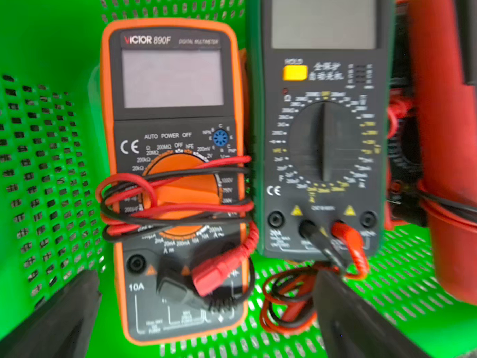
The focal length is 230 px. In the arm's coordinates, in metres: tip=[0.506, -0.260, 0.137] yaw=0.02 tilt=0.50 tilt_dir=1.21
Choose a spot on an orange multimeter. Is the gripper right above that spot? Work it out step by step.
Orange multimeter: pixel (171, 84)
Where the gripper would land: (195, 253)
Gap right in the image ≈ -0.013 m
Gap up in the image ≈ 0.085 m
Image right, in the arm's axes = (cos(yaw), sin(yaw)) = (cos(0.02), sin(0.02)) = (1.000, 0.020)
Image up, in the arm's axes = (-sin(yaw), cos(yaw)) = (-0.020, 1.000)
Move = gap right · image right + gap up · image up = -0.013 · (1.000, 0.020) + 0.085 · (-0.020, 1.000) = (-0.015, 0.085) m
Goal = tip + move = (0.506, -0.260) + (-0.015, 0.085) = (0.491, -0.175) m
Length of the move = √((-0.015)² + 0.085²) = 0.086 m
Lined up (within 0.02 m)? 0.086 ≥ 0.02, so no
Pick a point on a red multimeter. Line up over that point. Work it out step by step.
Red multimeter: pixel (474, 12)
Where the gripper would land: (195, 253)
Gap right in the image ≈ 0.154 m
Gap up in the image ≈ 0.124 m
Image right, in the arm's axes = (cos(yaw), sin(yaw)) = (cos(0.02), sin(0.02)) = (1.000, 0.020)
Image up, in the arm's axes = (-sin(yaw), cos(yaw)) = (-0.020, 1.000)
Move = gap right · image right + gap up · image up = 0.154 · (1.000, 0.020) + 0.124 · (-0.020, 1.000) = (0.152, 0.127) m
Goal = tip + move = (0.506, -0.260) + (0.152, 0.127) = (0.658, -0.133) m
Length of the move = √(0.152² + 0.127²) = 0.198 m
Lined up to begin with (within 0.02 m)? 0.198 ≥ 0.02, so no
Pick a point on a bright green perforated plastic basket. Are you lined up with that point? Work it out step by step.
Bright green perforated plastic basket: pixel (7, 16)
Where the gripper would land: (195, 253)
Gap right in the image ≈ -0.092 m
Gap up in the image ≈ 0.113 m
Image right, in the arm's axes = (cos(yaw), sin(yaw)) = (cos(0.02), sin(0.02)) = (1.000, 0.020)
Image up, in the arm's axes = (-sin(yaw), cos(yaw)) = (-0.020, 1.000)
Move = gap right · image right + gap up · image up = -0.092 · (1.000, 0.020) + 0.113 · (-0.020, 1.000) = (-0.094, 0.111) m
Goal = tip + move = (0.506, -0.260) + (-0.094, 0.111) = (0.412, -0.149) m
Length of the move = √((-0.094)² + 0.111²) = 0.145 m
Lined up (within 0.02 m)? 0.145 ≥ 0.02, so no
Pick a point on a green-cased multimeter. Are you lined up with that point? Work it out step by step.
Green-cased multimeter: pixel (320, 4)
Where the gripper would land: (195, 253)
Gap right in the image ≈ 0.071 m
Gap up in the image ≈ 0.130 m
Image right, in the arm's axes = (cos(yaw), sin(yaw)) = (cos(0.02), sin(0.02)) = (1.000, 0.020)
Image up, in the arm's axes = (-sin(yaw), cos(yaw)) = (-0.020, 1.000)
Move = gap right · image right + gap up · image up = 0.071 · (1.000, 0.020) + 0.130 · (-0.020, 1.000) = (0.068, 0.131) m
Goal = tip + move = (0.506, -0.260) + (0.068, 0.131) = (0.574, -0.129) m
Length of the move = √(0.068² + 0.131²) = 0.148 m
Lined up (within 0.02 m)? 0.148 ≥ 0.02, so no
